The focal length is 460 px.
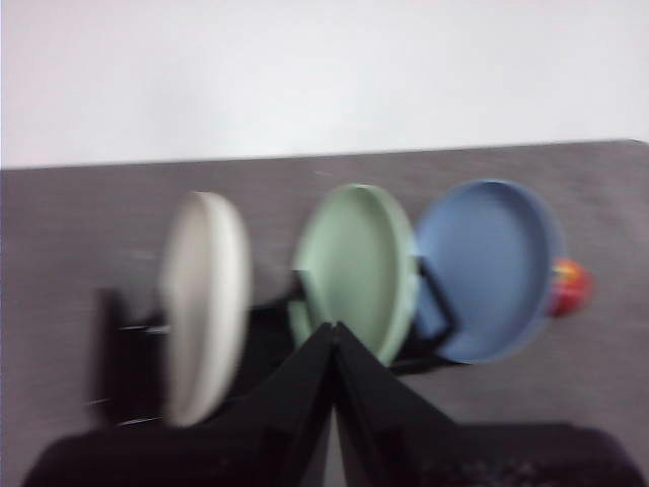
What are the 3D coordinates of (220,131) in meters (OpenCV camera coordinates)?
(-0.173, -0.175, 0.715)

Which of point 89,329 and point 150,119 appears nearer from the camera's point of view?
point 89,329

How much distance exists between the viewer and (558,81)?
0.827 meters

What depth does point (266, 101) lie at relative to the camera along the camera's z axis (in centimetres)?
70.2

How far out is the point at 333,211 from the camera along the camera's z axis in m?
0.500

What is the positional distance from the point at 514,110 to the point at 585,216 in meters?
0.231

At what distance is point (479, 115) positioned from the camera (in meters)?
0.833

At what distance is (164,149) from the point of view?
70.9cm

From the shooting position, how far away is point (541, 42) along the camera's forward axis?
76.0 centimetres

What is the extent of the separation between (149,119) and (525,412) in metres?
0.621

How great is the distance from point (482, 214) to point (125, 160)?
0.526m

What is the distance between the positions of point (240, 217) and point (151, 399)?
0.954 feet

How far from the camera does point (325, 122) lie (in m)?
0.755

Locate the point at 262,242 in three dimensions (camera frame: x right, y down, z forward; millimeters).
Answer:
(-95, -2, 625)

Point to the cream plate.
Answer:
[204,305]

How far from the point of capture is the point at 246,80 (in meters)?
0.671

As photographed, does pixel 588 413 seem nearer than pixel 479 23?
Yes

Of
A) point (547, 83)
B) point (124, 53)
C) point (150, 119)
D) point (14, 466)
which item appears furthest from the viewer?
point (547, 83)
